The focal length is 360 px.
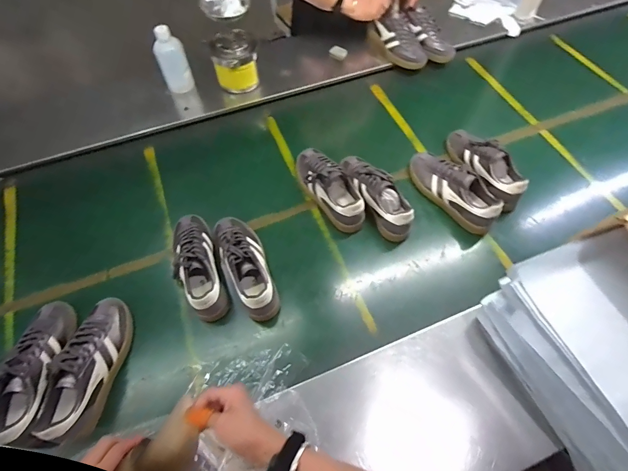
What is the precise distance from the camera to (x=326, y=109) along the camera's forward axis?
134.1cm

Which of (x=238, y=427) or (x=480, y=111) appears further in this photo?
(x=480, y=111)

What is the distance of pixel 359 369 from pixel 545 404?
32.5cm

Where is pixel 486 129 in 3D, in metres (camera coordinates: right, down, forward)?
(0.722, -0.442, 1.486)

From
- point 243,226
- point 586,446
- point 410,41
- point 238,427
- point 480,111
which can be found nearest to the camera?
point 238,427

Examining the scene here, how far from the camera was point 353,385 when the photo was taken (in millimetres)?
655

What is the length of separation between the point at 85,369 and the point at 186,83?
0.79 m

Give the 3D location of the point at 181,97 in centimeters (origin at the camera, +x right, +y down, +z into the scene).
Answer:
(-39.5, -41.1, 106.2)

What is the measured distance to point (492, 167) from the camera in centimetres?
83.9

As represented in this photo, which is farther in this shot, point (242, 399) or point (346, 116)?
point (346, 116)

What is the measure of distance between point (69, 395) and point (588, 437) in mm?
897

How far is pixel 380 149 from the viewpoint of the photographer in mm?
1435

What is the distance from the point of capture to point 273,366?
0.65 metres

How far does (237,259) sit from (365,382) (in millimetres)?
342

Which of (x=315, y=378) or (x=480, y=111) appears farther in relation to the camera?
(x=480, y=111)

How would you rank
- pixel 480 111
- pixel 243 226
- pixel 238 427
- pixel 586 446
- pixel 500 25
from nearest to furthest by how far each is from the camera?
1. pixel 238 427
2. pixel 586 446
3. pixel 243 226
4. pixel 500 25
5. pixel 480 111

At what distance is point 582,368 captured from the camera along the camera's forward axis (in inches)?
20.53

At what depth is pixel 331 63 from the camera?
1289 millimetres

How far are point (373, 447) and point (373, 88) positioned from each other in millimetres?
934

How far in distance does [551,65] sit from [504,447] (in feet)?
4.08

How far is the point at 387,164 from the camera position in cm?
145.5

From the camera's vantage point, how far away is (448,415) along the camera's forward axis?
637 millimetres

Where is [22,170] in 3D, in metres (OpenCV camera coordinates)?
(-0.762, -0.169, 0.931)
